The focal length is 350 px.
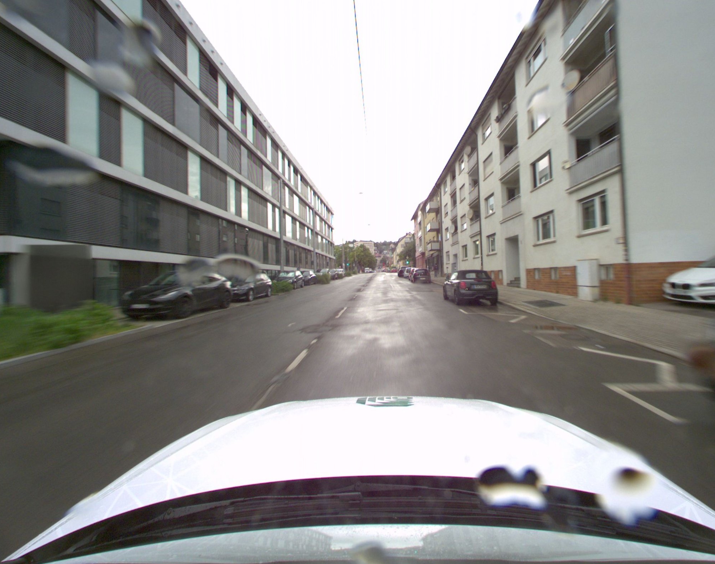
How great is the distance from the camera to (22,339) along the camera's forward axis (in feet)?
23.2

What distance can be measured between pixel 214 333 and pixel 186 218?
15.4 m

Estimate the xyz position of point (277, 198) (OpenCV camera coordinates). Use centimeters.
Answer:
(-906, -957, 4010)

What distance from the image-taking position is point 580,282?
1237 cm

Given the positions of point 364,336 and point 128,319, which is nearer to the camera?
point 364,336

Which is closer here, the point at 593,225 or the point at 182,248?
the point at 593,225

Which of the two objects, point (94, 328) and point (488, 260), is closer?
point (94, 328)

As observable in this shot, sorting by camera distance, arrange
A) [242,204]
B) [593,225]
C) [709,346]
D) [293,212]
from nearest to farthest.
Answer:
[709,346]
[593,225]
[242,204]
[293,212]

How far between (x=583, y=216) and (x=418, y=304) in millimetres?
7283

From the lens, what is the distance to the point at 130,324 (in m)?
10.2

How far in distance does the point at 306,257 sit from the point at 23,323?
1833 inches

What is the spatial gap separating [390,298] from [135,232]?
12731mm

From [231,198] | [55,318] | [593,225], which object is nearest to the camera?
[55,318]

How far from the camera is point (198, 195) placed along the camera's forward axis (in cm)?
2310

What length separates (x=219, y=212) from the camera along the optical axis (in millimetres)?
25209

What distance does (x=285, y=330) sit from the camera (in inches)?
349

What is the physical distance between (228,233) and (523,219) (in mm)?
21185

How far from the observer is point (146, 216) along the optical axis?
1826cm

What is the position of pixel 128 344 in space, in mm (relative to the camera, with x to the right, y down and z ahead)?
(-4905, 1306, 7870)

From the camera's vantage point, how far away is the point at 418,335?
25.1 ft

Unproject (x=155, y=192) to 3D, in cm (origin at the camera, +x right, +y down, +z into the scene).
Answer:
(-1027, -459, 1828)

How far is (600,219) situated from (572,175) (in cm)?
207

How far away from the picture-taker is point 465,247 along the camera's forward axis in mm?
32133
